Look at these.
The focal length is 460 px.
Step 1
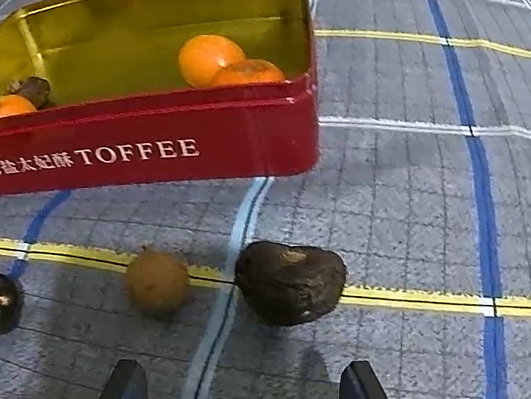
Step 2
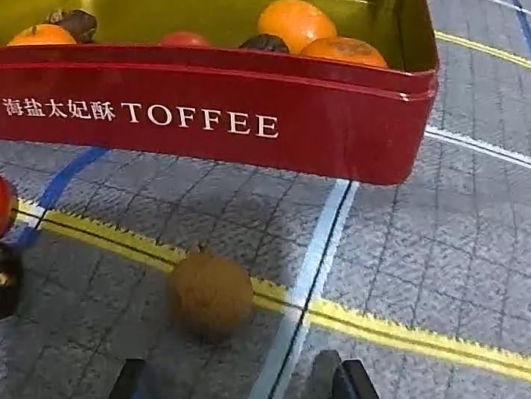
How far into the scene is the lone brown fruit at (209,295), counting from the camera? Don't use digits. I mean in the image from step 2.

twelve centimetres

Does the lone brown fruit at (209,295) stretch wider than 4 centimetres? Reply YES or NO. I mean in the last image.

NO

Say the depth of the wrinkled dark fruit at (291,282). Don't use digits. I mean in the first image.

fifteen centimetres

